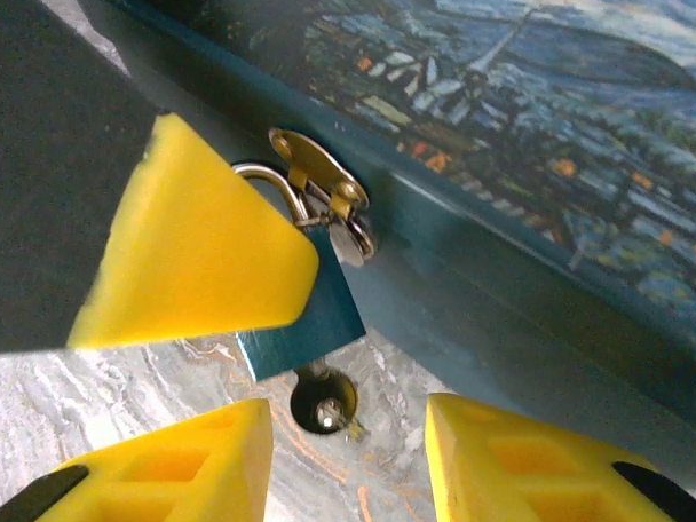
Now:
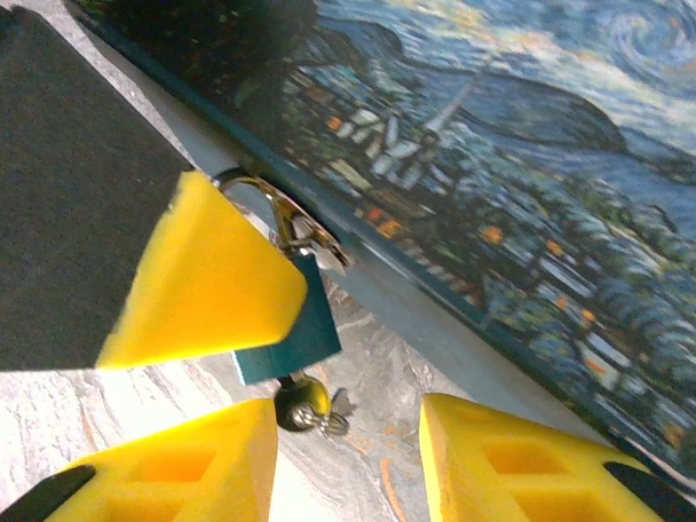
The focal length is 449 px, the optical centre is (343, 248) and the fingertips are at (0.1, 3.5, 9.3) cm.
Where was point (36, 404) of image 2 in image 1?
[13, 443]
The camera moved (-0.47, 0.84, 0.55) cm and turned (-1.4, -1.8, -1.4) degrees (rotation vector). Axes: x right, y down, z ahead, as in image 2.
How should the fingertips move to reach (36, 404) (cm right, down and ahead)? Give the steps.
In image 1: (13, 443)
Lens distortion: small
With the camera's turn undone = (13, 443) rotated by (1.4, 1.8, 1.4) degrees = (33, 418)
Shift in y = 418 - 404 = 14 px
Pixels from centre = 418 - 248 = 170 px
Depth = (focal length * move down - pixels from centre * move ahead) / shift = (449 * 0.84 - 170 * 0.55) / 14 = (377.16 - 93.5) / 14 = 283.66 / 14 = 20.3 cm
Right of the camera ≈ -14.1 cm
Down from the camera ≈ 7.2 cm
From the fingertips = (right, down, depth) - fingertips = (-14.1, 7.2, 20.3) - (0.1, 3.5, 9.3) = (-14.2, 3.7, 11.0) cm
Between the fingers? no
